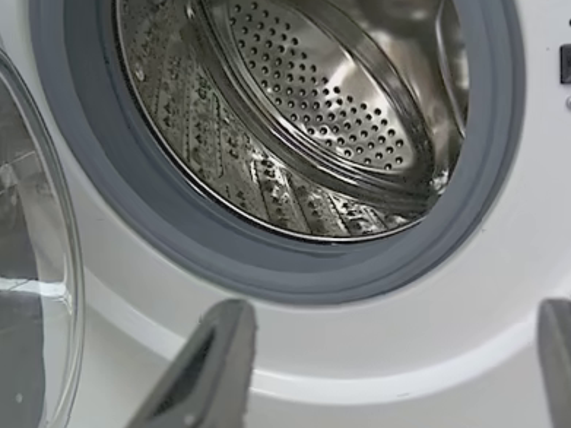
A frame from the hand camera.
Along the camera's viewing axis, pixel x=568, y=59 is 39.0 cm out.
Measured from the camera, pixel x=304, y=360 is 56.6 cm away.
A string stretched from pixel x=371, y=400 to pixel x=129, y=127 would measure 28.3 cm.
In terms of distance to the camera, between pixel x=403, y=81 and pixel x=313, y=346 the larger belongs to pixel x=403, y=81.
The distance from the camera to pixel x=371, y=400 is 53.8 cm.
